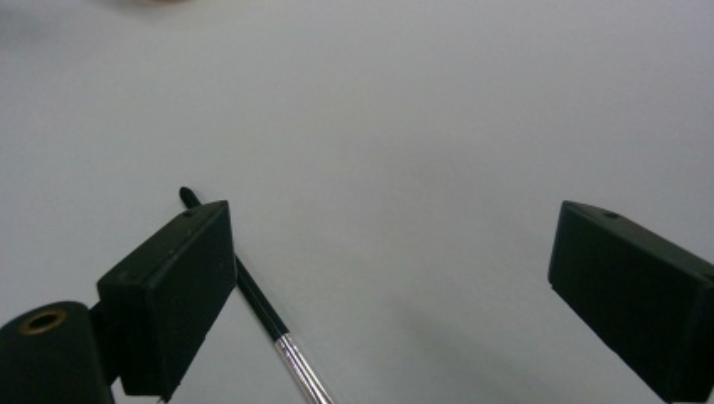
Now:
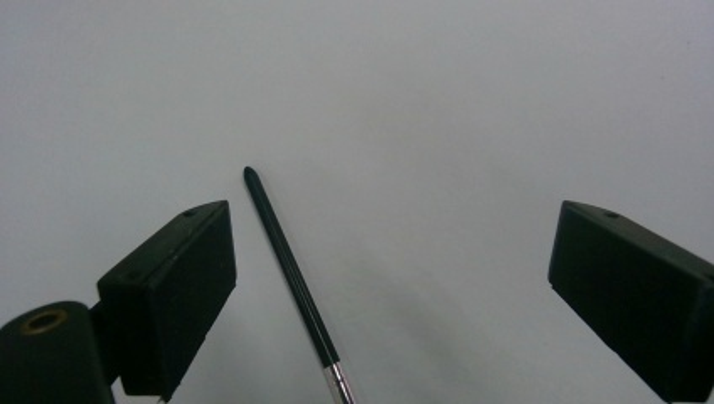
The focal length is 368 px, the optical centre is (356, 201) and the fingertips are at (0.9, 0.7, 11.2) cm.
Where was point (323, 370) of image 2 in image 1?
[273, 345]
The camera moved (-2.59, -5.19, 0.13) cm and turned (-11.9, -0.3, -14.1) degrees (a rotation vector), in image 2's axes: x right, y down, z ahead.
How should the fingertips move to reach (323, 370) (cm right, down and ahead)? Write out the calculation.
Match in image 1: (273, 345)
Lens distortion: small
Without the rotation = (273, 345) rotated by (11.9, 0.3, 14.1) degrees = (257, 240)
Shift in y = 240 - 370 = -130 px
Pixels from centre = 240 - 201 = 39 px
Depth = (focal length * move down - pixels from centre * move ahead) / shift = (368 * (-5.19) - 39 * 0.13) / (-130) = (-1909.92 - 5.07) / (-130) = -1914.99 / (-130) = 14.7 cm
Right of the camera = (x - centre x) * depth / focal length = (323 - 356) * 14.7 / 368 = -1.3 cm
Down from the camera = (y - centre y) * depth / focal length = (370 - 201) * 14.7 / 368 = 6.8 cm
From the fingertips = (right, down, depth) - fingertips = (-1.3, 6.8, 14.7) - (0.9, 0.7, 11.2) = (-2.2, 6.1, 3.5) cm
Between the fingers? no
